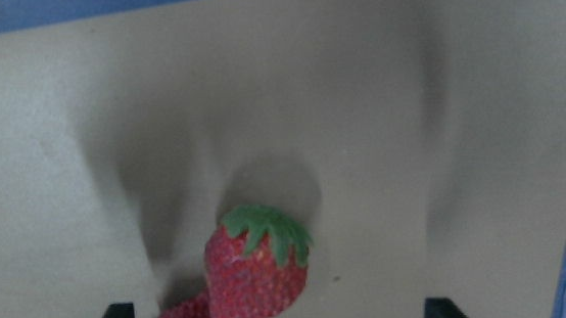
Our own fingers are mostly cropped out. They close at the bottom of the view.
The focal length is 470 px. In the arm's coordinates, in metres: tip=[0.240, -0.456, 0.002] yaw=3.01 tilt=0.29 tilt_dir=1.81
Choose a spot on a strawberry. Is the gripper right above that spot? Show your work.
Strawberry: at (255, 254)
Going straight down, the gripper lands at: (271, 292)
Offset right in the picture ≈ -0.009 m
Offset up in the picture ≈ 0.035 m
Picture right, in the arm's axes = (cos(yaw), sin(yaw)) = (cos(3.01), sin(3.01)) = (-0.991, 0.131)
Picture up, in the arm's axes = (-sin(yaw), cos(yaw)) = (-0.131, -0.991)
Move = offset right × picture right + offset up × picture up = -0.009 × (-0.991, 0.131) + 0.035 × (-0.131, -0.991) = (0.004, -0.036) m
Goal = tip + move = (0.240, -0.456) + (0.004, -0.036) = (0.244, -0.492) m
Distance to move = √(0.004² + (-0.036)²) = 0.036 m
Lined up (within 0.02 m)? 0.036 ≥ 0.02, so no
